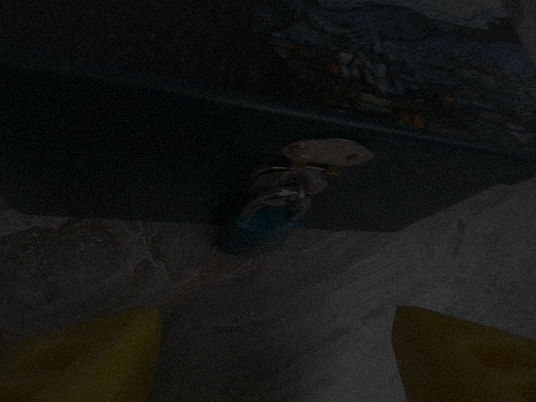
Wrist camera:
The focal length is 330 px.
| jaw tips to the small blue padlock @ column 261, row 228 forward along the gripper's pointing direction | 0.9 in |
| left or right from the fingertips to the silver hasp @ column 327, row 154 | right |
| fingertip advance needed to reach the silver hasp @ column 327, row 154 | 0.3 in |
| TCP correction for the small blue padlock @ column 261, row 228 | left: 0.2 in, up: 0.7 in |
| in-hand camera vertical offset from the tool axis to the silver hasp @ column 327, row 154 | up: 1.9 in |
